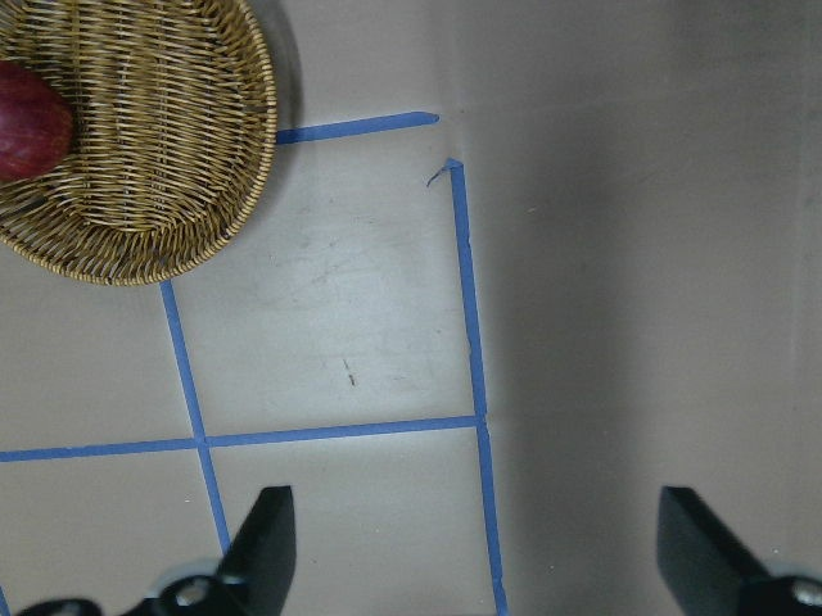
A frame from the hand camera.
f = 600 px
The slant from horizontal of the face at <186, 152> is 3 deg.
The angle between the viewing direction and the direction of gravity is 15 deg.
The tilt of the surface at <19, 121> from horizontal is 51 deg.
